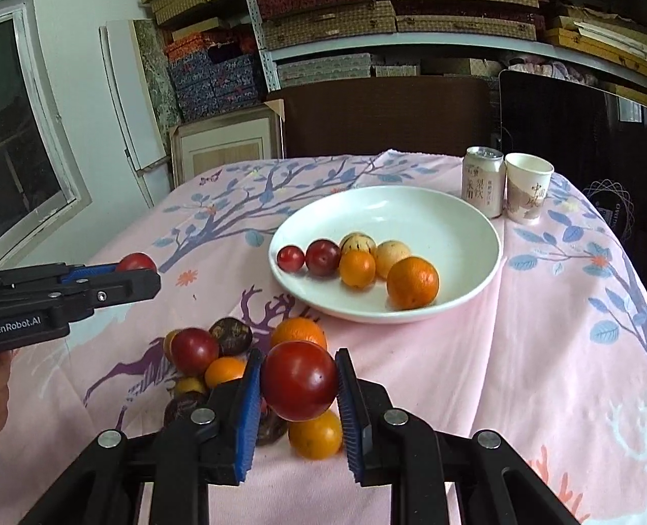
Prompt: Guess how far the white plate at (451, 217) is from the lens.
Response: 0.375 m

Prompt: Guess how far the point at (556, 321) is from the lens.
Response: 0.231 m

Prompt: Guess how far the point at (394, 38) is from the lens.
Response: 0.916 m

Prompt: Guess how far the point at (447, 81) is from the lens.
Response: 0.931 m

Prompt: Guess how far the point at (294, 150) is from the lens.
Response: 1.276 m

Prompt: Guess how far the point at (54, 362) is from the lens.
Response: 0.273 m

